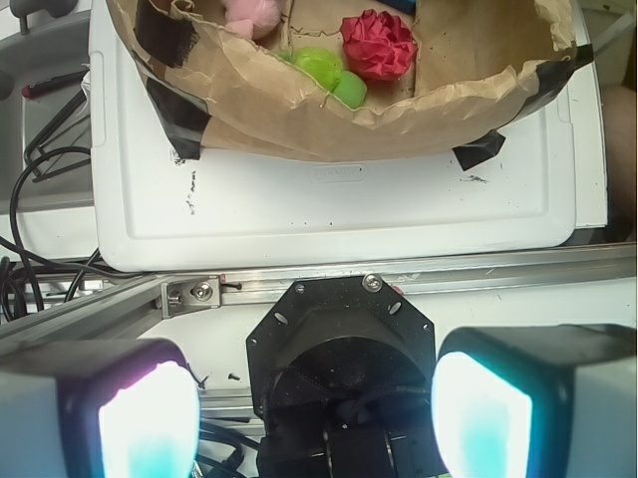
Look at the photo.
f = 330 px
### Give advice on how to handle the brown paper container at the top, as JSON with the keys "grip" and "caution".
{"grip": "light", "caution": "avoid tearing or crushing the paper sides"}

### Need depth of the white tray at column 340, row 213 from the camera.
about 29.3 cm

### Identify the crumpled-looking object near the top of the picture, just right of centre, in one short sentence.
It is a red object that looks like a crumpled paper ball or flower.

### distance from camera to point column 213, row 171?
about 29.5 cm

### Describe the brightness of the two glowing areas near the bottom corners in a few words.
Very bright and overexposed

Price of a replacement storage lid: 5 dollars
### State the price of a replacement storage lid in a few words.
5 dollars

